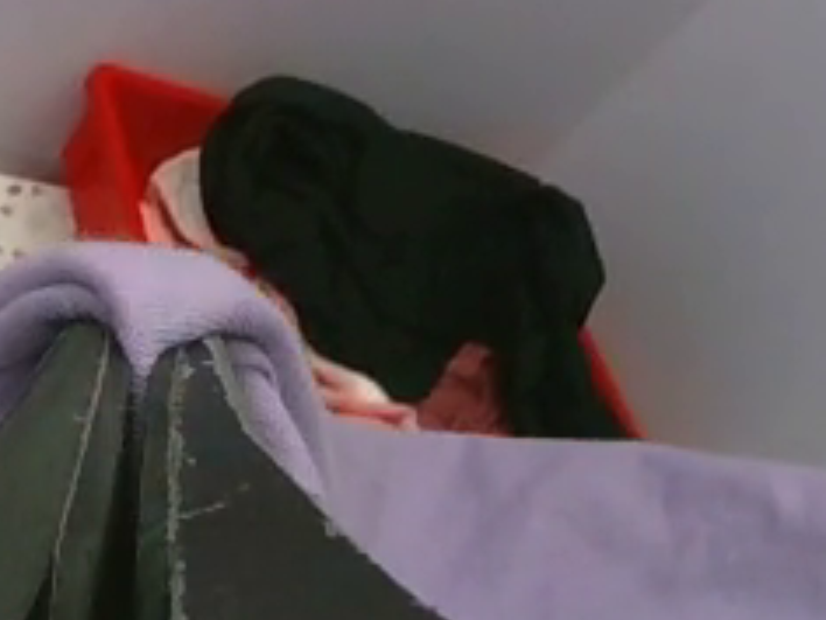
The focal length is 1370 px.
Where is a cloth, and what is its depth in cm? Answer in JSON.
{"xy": [404, 243], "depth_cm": 97.7}
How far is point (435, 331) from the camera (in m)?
0.952
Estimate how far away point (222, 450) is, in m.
0.101
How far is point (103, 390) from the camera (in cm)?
11.5
